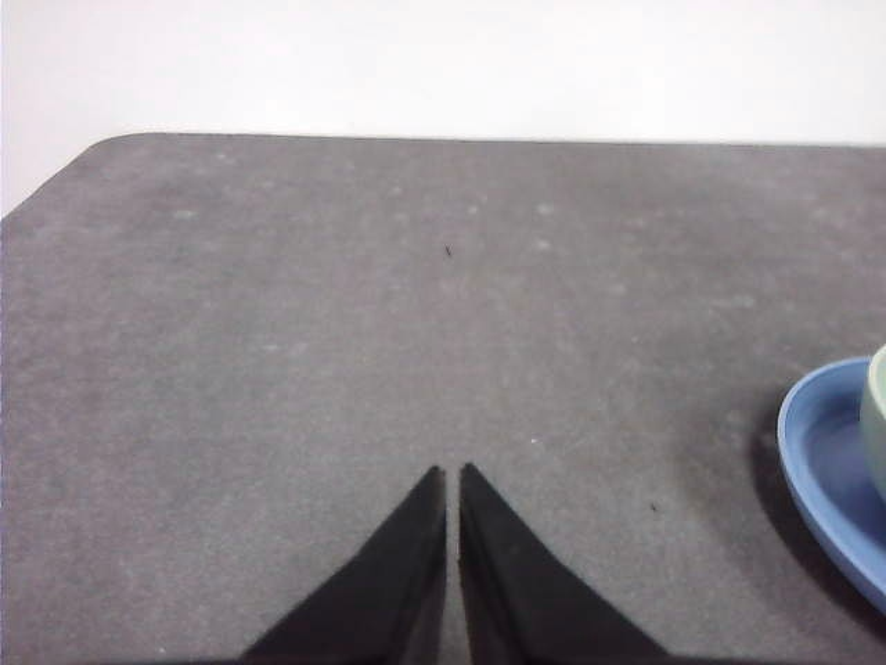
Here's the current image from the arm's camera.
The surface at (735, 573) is 0.0 cm above the table.
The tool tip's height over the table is 12.1 cm.
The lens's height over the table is 21.4 cm.
